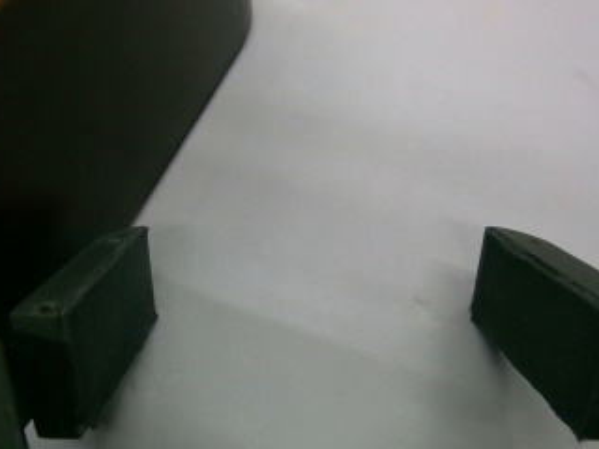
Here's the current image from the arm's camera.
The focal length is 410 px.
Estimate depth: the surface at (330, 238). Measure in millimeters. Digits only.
149

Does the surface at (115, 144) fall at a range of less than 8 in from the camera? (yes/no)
yes

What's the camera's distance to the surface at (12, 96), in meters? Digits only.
0.095

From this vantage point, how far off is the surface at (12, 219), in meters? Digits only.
0.103

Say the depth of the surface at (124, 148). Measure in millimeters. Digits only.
137

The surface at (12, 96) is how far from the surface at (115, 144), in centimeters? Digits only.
3.9

